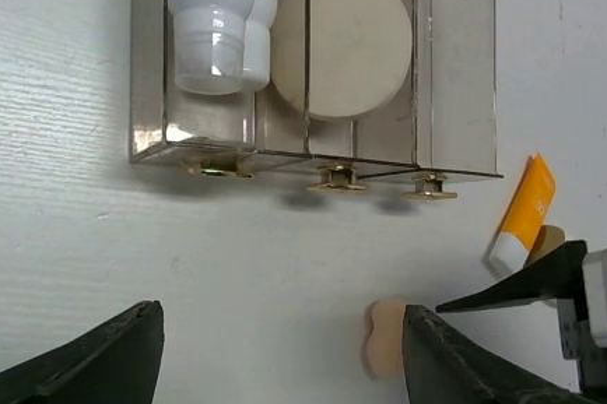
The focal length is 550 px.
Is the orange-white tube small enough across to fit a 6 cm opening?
yes
